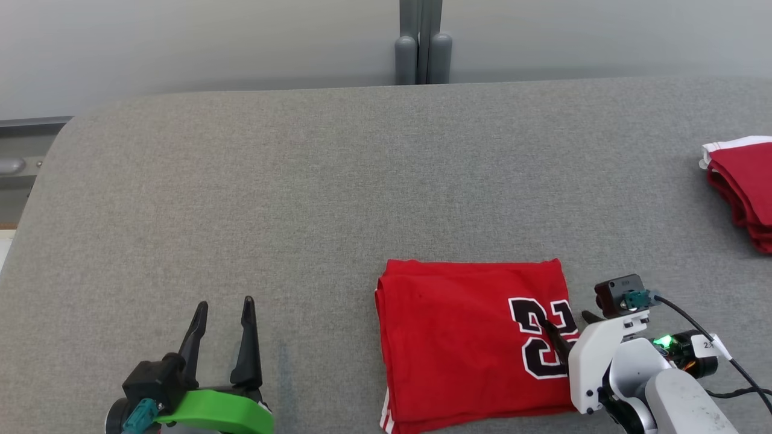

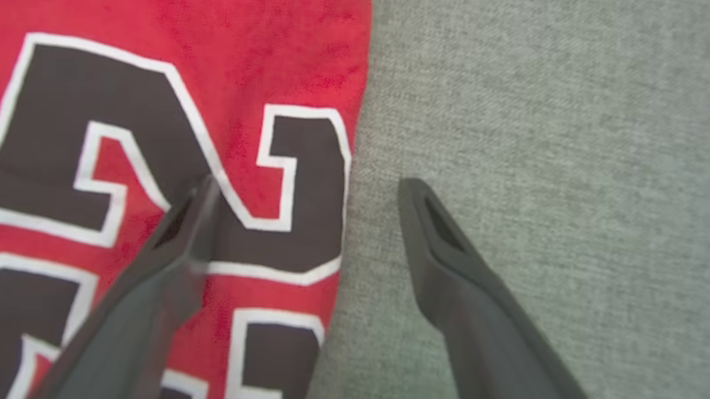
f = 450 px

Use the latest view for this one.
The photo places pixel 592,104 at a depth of 0.117 m.
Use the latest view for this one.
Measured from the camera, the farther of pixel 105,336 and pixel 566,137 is pixel 566,137.
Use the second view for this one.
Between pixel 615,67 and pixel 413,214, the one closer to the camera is pixel 413,214.
